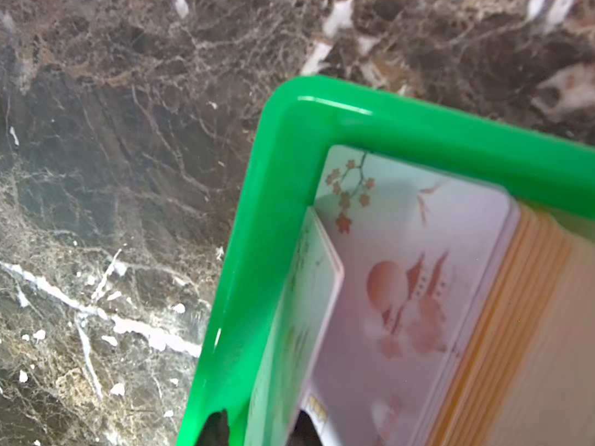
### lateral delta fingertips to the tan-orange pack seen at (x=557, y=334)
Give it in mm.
65 mm right

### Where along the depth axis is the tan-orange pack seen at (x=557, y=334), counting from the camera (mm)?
78 mm

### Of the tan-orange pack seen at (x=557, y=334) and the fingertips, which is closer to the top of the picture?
the tan-orange pack seen at (x=557, y=334)

